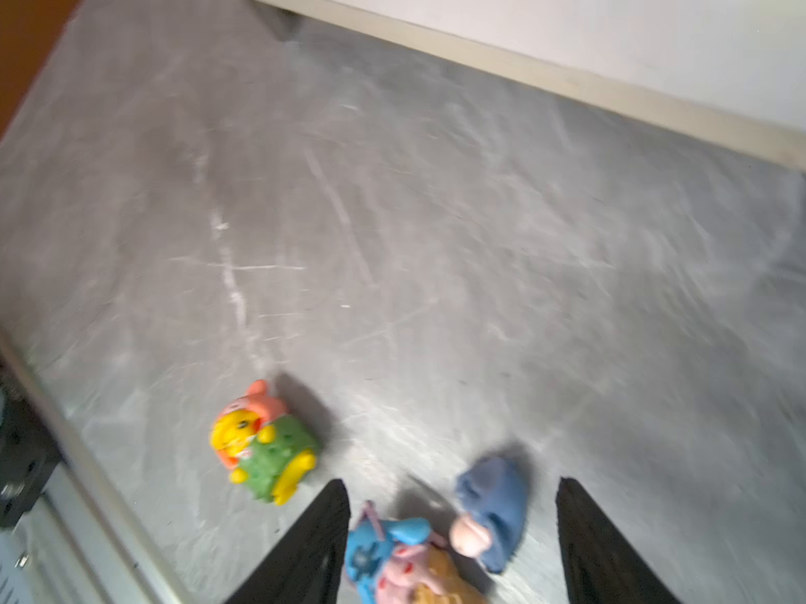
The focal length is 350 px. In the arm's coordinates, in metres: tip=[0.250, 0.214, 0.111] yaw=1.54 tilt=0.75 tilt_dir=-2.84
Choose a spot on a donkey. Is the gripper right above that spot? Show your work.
Donkey: pixel (491, 513)
Where the gripper would land: (506, 446)
Error right in the picture ≈ -0.003 m
Error up in the picture ≈ -0.023 m
Picture right, in the arm's axes = (cos(yaw), sin(yaw)) = (cos(1.54), sin(1.54)) = (0.031, 1.000)
Picture up, in the arm's axes = (-sin(yaw), cos(yaw)) = (-1.000, 0.031)
Move = error right × picture right + error up × picture up = -0.003 × (0.031, 1.000) + (-0.023) × (-1.000, 0.031) = (0.023, -0.004) m
Goal = tip + move = (0.250, 0.214) + (0.023, -0.004) = (0.273, 0.210) m
Length of the move = √(0.023² + (-0.004)²) = 0.023 m
Lined up (within 0.02 m)? 0.023 ≥ 0.02, so no
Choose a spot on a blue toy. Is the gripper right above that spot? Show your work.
Blue toy: pixel (391, 556)
Where the gripper would land: (506, 446)
Error right in the picture ≈ -0.052 m
Error up in the picture ≈ -0.046 m
Picture right, in the arm's axes = (cos(yaw), sin(yaw)) = (cos(1.54), sin(1.54)) = (0.031, 1.000)
Picture up, in the arm's axes = (-sin(yaw), cos(yaw)) = (-1.000, 0.031)
Move = error right × picture right + error up × picture up = -0.052 × (0.031, 1.000) + (-0.046) × (-1.000, 0.031) = (0.044, -0.053) m
Goal = tip + move = (0.250, 0.214) + (0.044, -0.053) = (0.294, 0.161) m
Length of the move = √(0.044² + (-0.053)²) = 0.069 m
Lined up (within 0.02 m)? 0.069 ≥ 0.02, so no
